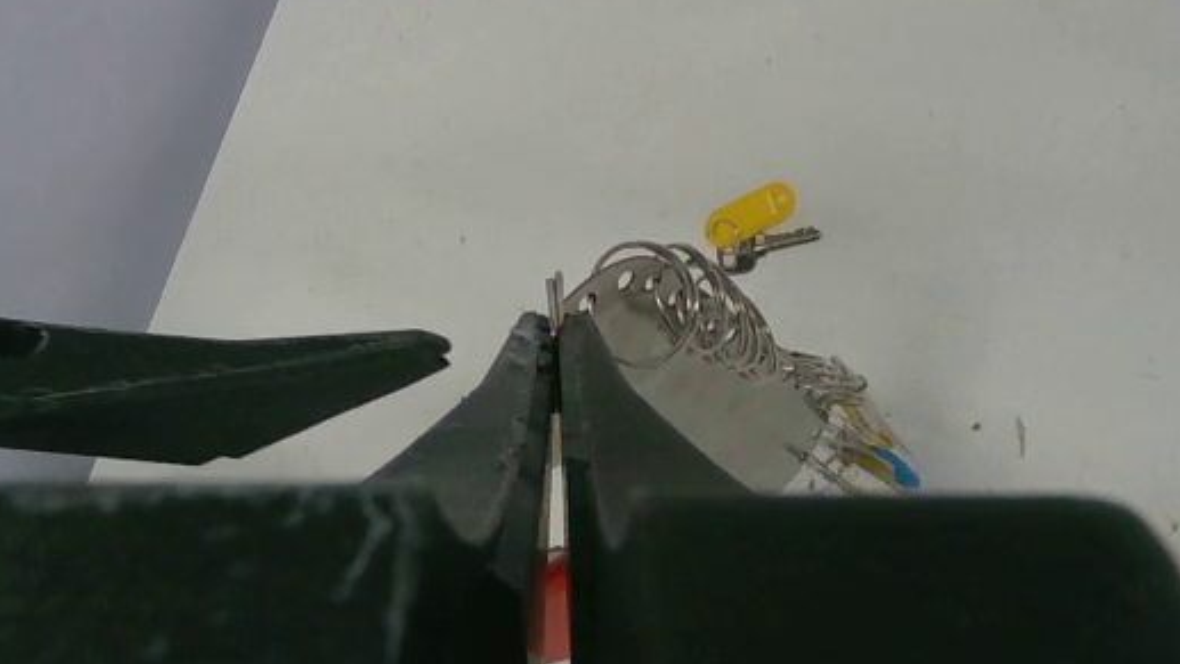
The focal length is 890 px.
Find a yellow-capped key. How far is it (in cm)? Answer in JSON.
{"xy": [763, 208], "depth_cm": 44.0}
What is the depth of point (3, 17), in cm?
64.1
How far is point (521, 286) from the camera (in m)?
0.51
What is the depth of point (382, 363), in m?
0.18
